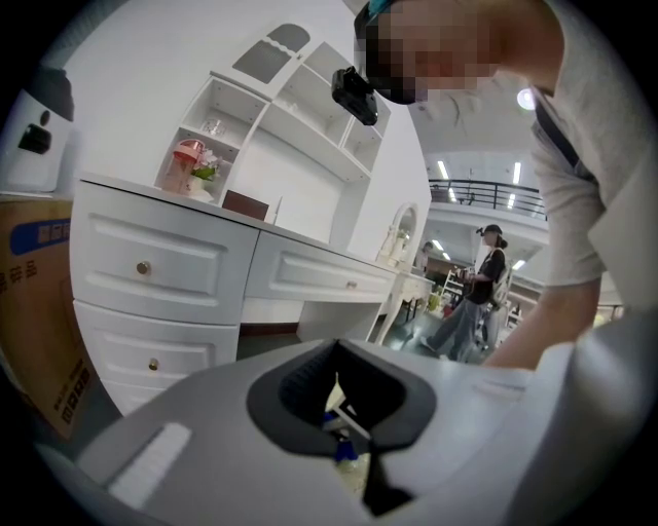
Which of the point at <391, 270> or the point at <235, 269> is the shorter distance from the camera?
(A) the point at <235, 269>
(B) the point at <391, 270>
(A)
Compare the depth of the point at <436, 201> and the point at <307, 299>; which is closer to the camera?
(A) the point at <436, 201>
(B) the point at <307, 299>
(B)
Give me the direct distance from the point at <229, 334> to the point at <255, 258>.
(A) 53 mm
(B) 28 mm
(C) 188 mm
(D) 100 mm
(C)
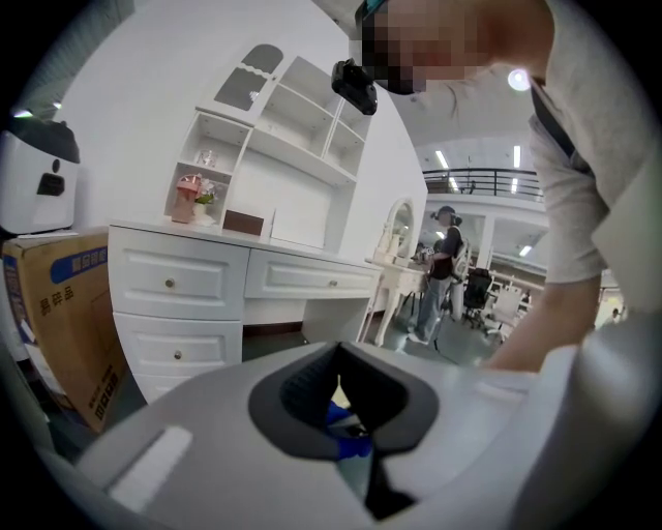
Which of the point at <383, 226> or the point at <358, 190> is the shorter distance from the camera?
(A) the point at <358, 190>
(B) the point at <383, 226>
(A)
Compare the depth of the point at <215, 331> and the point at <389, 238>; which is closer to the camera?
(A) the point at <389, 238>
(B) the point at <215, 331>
(B)
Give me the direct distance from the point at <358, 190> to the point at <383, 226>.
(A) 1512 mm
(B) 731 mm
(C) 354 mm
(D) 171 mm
(B)
